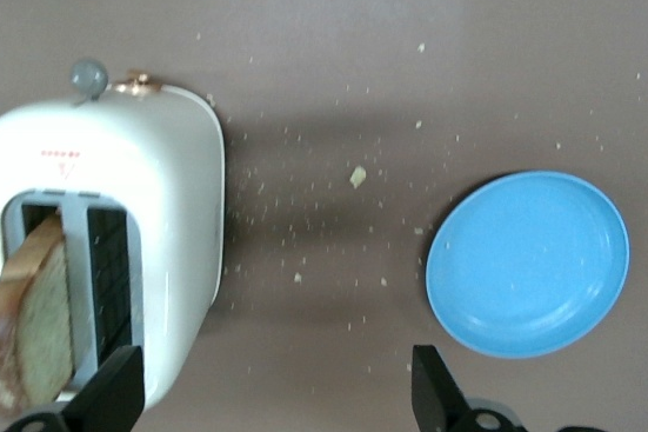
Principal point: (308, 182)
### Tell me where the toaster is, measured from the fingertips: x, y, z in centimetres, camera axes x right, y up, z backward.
-10.1, 7.6, -10.8

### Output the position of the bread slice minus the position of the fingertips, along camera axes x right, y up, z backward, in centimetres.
-14.8, -2.3, -8.6

